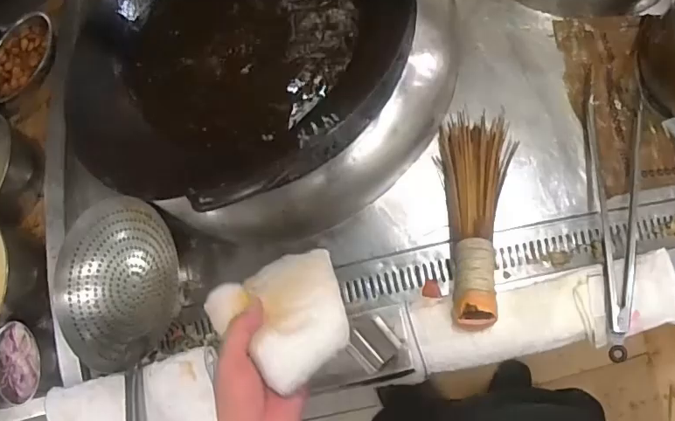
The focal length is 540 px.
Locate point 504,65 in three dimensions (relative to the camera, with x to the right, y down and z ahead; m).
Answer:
(0.229, -0.220, 0.750)

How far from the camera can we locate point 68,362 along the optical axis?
2.335 feet

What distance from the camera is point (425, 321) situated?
2.037ft

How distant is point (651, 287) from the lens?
57.5 centimetres

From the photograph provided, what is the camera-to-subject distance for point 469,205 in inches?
25.30

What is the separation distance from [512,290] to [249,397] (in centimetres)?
35.2

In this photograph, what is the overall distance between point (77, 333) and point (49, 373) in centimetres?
7.8

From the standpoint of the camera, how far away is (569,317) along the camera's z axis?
596 mm

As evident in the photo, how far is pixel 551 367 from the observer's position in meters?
1.233

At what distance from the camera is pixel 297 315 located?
44.7 centimetres

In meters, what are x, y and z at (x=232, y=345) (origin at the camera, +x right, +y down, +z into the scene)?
(-0.091, 0.105, 0.435)

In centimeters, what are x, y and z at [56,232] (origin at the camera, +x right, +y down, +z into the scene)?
(-45.9, 0.7, 77.9)

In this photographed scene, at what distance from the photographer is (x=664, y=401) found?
45.31 inches

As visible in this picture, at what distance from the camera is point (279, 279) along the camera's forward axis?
50.5 cm
